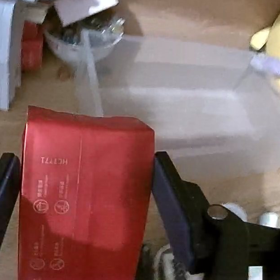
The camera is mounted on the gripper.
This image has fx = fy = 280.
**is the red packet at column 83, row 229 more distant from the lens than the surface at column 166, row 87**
Nope.

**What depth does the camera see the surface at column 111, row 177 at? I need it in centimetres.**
10.9 cm.

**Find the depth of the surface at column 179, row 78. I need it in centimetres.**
37.5 cm.

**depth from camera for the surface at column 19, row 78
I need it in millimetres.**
283 mm.

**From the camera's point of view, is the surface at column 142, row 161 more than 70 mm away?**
Yep.

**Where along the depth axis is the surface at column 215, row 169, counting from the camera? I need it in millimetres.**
292 mm.

